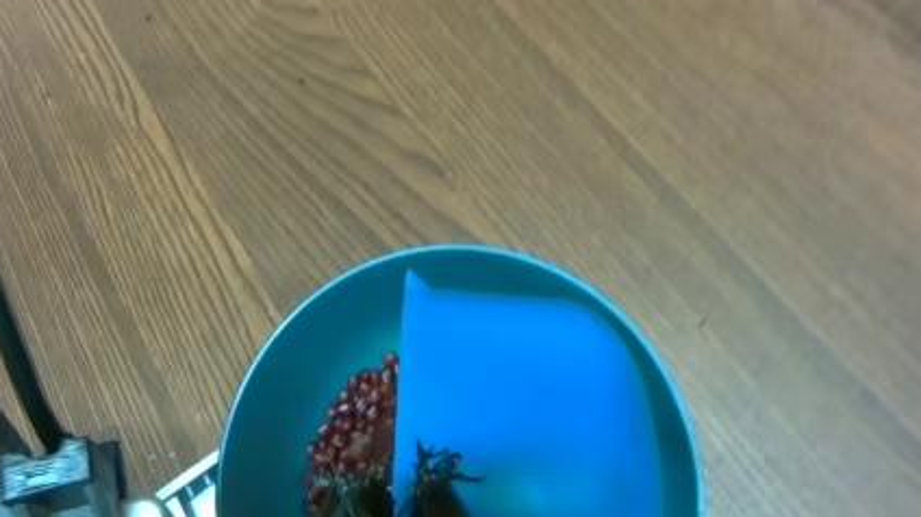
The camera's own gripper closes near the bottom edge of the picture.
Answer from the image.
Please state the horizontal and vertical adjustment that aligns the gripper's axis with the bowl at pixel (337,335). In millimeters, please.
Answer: 32 mm to the left, 84 mm down
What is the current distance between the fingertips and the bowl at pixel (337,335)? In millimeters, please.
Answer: 202 mm
